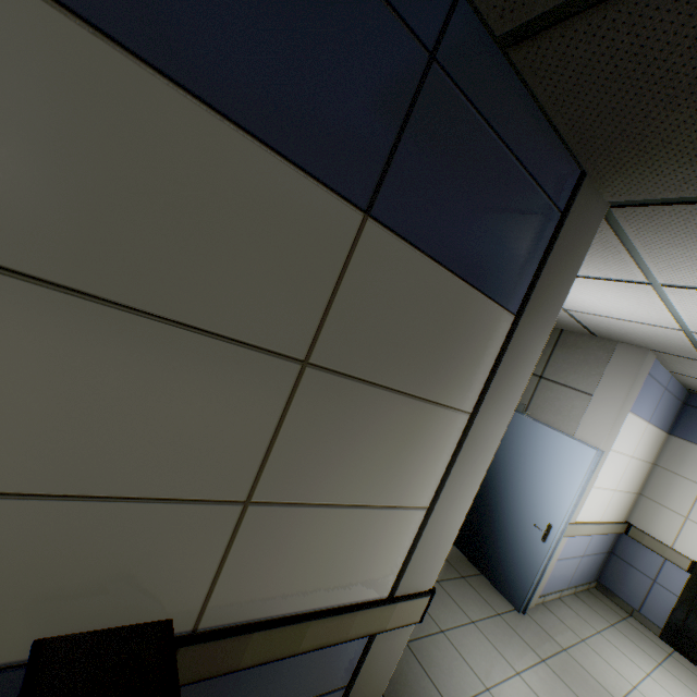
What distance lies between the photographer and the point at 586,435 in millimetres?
4035

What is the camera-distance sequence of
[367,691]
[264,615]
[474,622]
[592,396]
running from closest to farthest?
[264,615] → [367,691] → [474,622] → [592,396]

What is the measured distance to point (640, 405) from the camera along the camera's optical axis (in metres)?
4.27

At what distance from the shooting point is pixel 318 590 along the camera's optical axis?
4.74 feet

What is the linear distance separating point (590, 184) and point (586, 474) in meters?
3.40

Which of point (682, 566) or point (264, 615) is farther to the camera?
point (682, 566)

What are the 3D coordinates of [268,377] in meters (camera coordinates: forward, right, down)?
(1.06, -0.24, 0.09)

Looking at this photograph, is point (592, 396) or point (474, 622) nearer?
point (474, 622)

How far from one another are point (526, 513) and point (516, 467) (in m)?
0.53

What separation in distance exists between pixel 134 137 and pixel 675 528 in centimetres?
718

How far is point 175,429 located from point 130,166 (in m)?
0.65

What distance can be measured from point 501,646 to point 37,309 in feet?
14.6

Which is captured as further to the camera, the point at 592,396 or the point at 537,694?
the point at 592,396

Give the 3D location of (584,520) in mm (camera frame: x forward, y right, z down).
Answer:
(4359, 2949, 2146)

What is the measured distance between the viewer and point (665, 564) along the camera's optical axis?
4.86 metres

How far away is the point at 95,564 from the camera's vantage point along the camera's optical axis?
3.12ft

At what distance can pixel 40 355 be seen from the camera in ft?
2.51

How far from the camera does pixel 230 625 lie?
1.25 meters

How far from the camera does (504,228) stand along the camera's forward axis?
1.41 meters

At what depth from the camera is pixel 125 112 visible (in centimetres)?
73

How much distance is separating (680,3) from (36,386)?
1.75 m

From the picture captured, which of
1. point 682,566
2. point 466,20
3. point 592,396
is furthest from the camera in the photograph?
point 682,566

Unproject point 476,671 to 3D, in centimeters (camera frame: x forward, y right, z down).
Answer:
(293, 108, 271)
